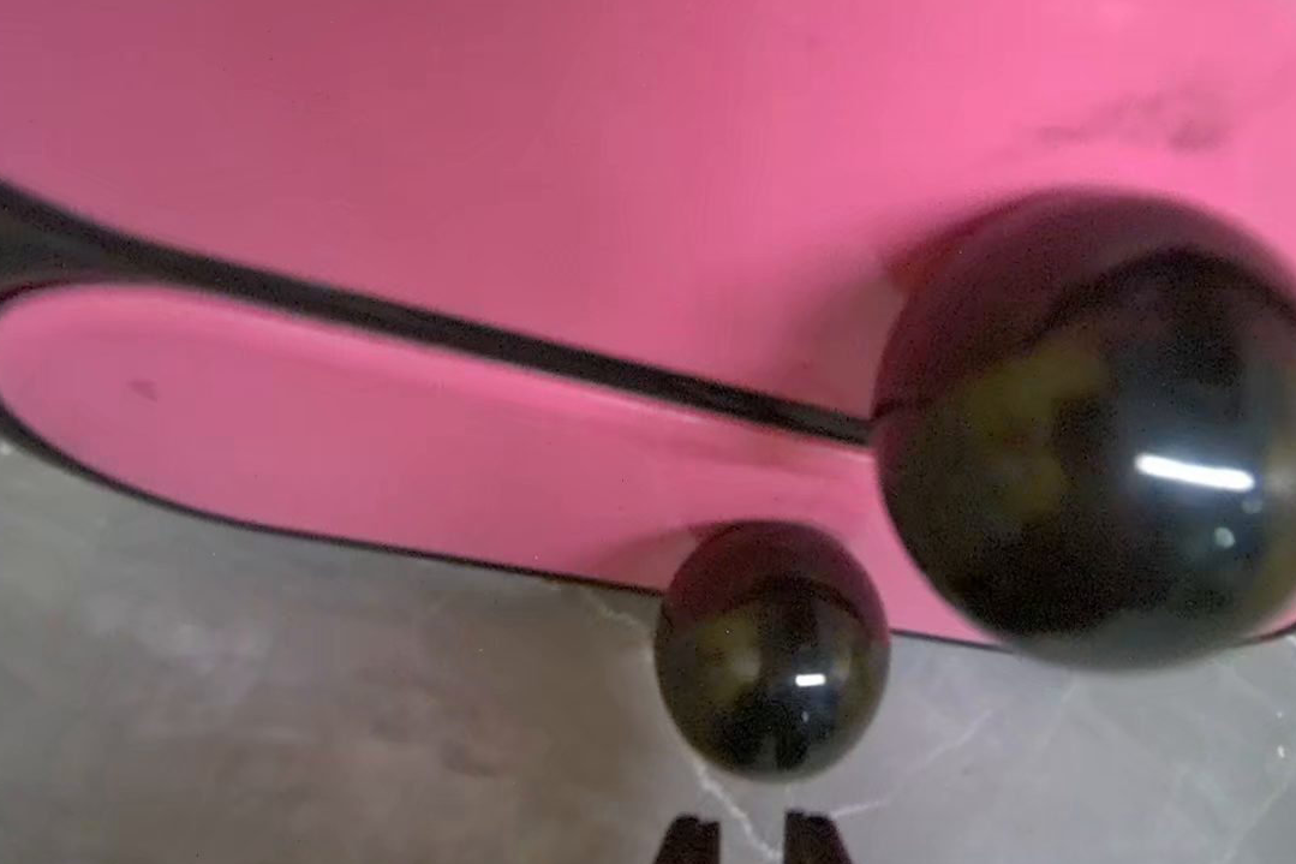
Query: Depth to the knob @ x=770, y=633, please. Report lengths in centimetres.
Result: Close to 9.5 centimetres.
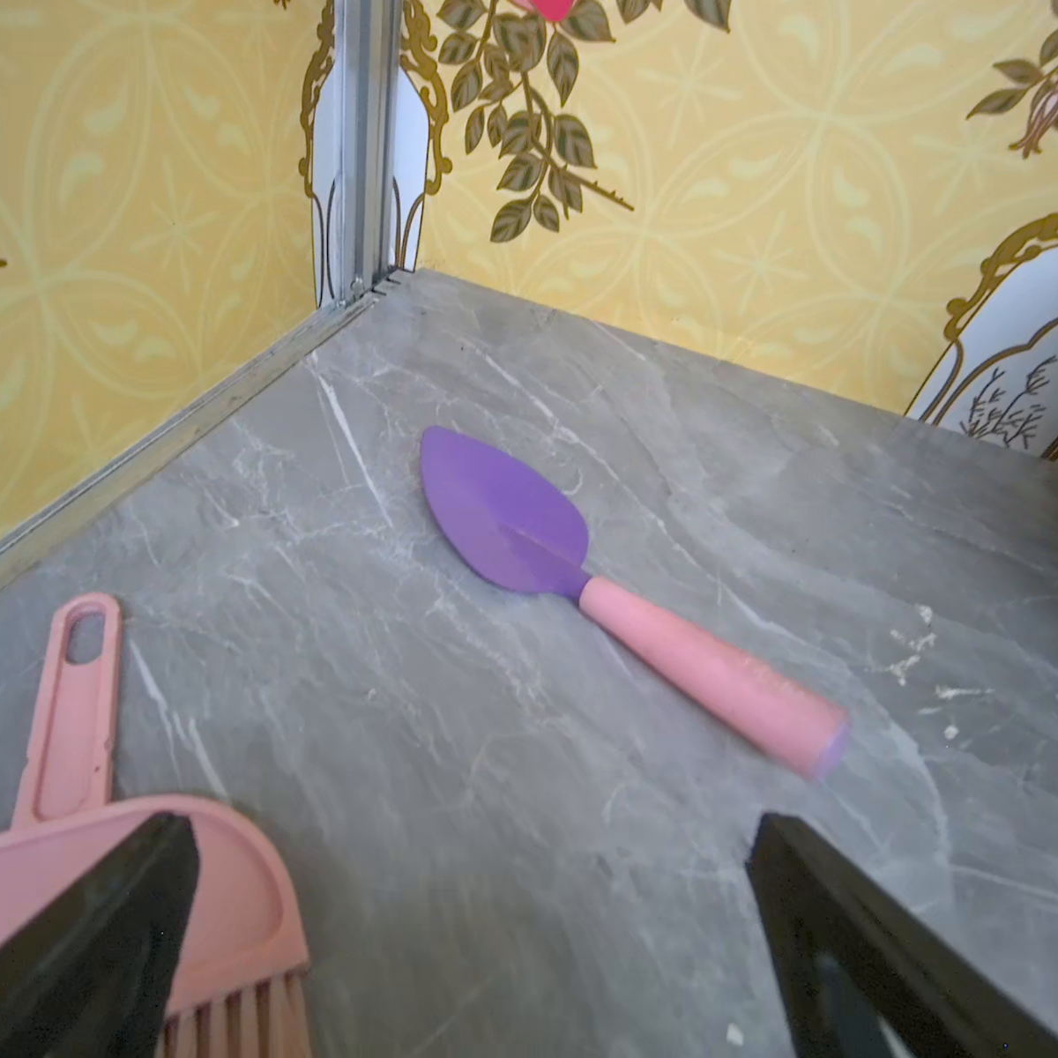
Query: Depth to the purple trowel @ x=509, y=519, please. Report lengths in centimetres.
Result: Close to 29.1 centimetres.
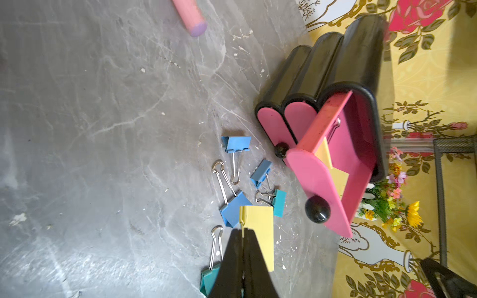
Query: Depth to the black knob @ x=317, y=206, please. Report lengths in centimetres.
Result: Close to 20.5 centimetres.
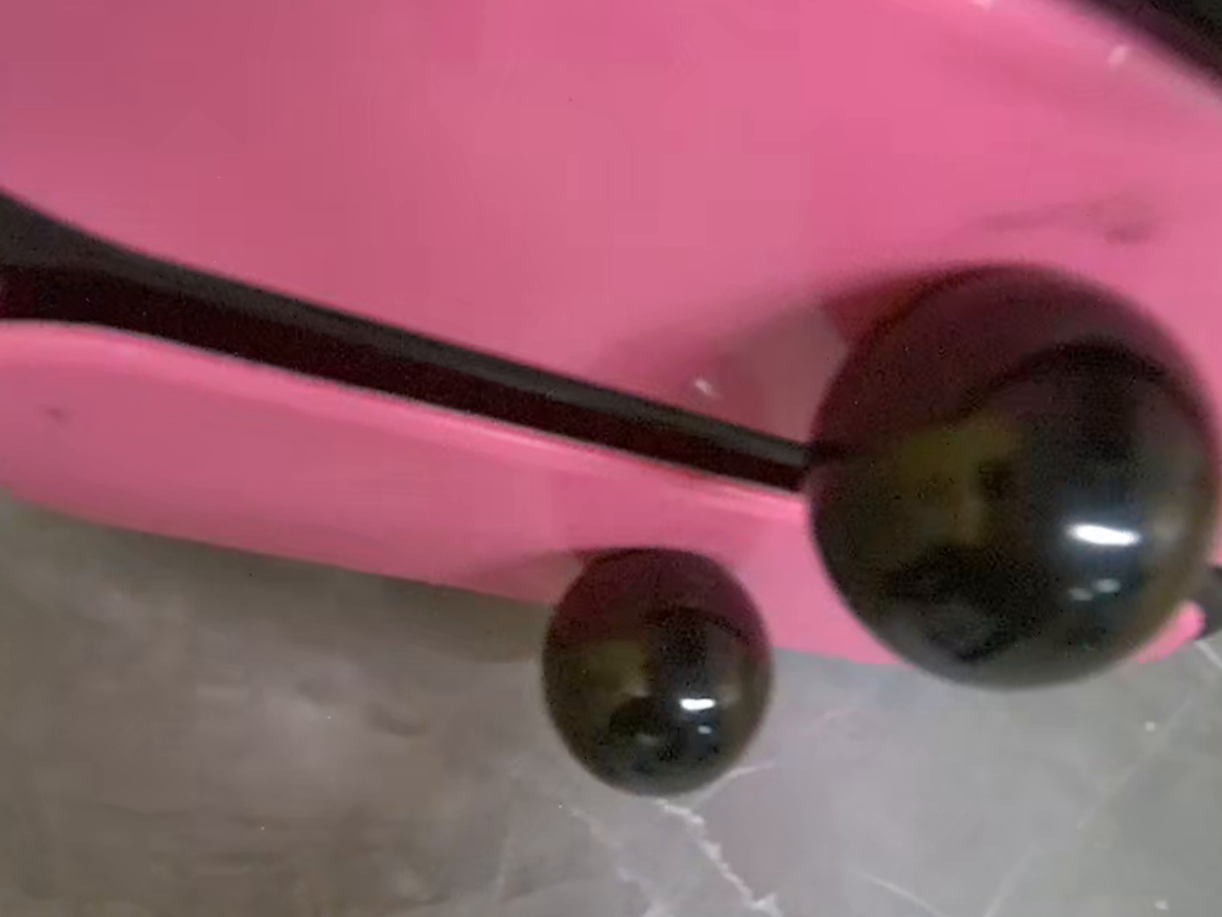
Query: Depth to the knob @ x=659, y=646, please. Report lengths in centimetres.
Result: Close to 11.7 centimetres.
